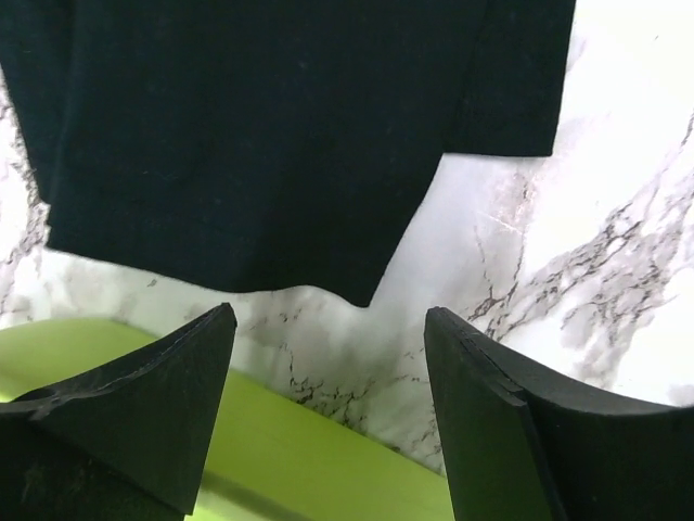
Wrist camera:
- camera depth of the black cloth at pixel [249, 145]: 14.8 centimeters
- lateral correction for the black cloth at pixel [249, 145]: left
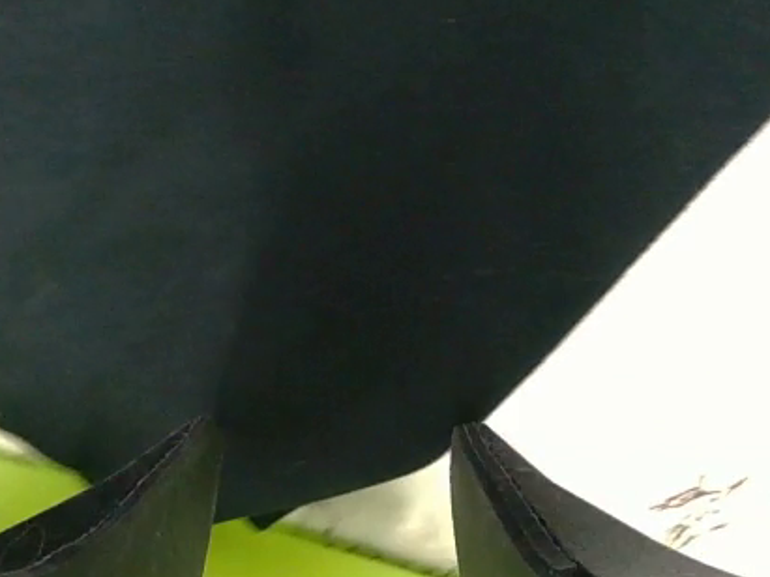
- camera depth of the black garment at pixel [287, 163]: 13.1 centimeters
